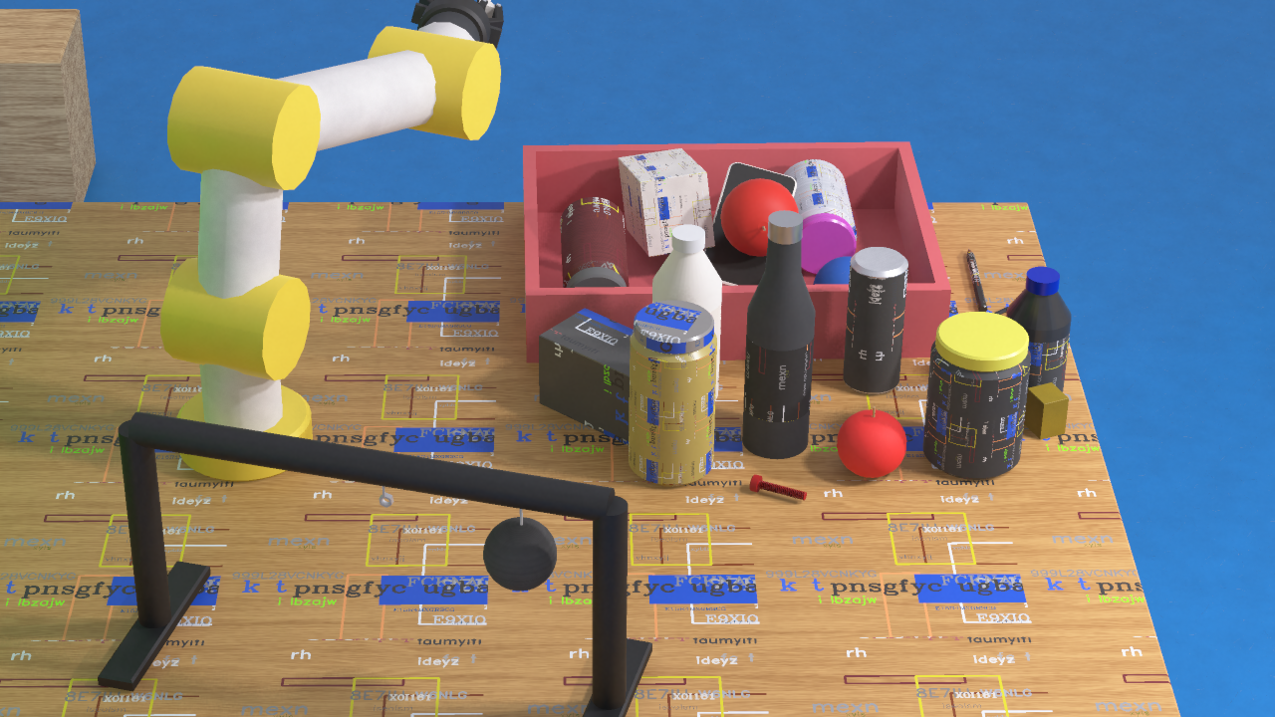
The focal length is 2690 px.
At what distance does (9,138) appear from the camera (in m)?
4.057

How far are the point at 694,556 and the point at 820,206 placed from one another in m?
0.509

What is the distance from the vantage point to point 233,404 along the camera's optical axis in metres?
2.360

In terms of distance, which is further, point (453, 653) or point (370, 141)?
point (370, 141)

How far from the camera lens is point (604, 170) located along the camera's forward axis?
108.98 inches

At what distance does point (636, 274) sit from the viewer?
268.7cm

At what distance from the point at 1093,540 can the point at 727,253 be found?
1.712 feet

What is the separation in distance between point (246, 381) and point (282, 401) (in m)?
0.080

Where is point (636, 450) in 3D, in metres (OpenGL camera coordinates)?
(-0.001, -0.081, -2.372)

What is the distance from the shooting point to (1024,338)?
2.353 metres

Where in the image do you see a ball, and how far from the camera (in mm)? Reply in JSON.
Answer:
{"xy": [520, 554], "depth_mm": 2030}

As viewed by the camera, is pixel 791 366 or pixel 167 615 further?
pixel 791 366

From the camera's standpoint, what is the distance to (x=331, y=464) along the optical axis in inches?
80.48

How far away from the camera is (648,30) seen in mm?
4742

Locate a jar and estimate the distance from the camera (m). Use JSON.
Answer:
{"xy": [594, 244], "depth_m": 2.556}

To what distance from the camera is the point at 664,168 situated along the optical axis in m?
2.664

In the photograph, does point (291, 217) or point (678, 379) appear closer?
point (678, 379)

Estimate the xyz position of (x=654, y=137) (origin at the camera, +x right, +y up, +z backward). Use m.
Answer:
(0.029, 0.361, -4.396)

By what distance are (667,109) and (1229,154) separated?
0.924 m
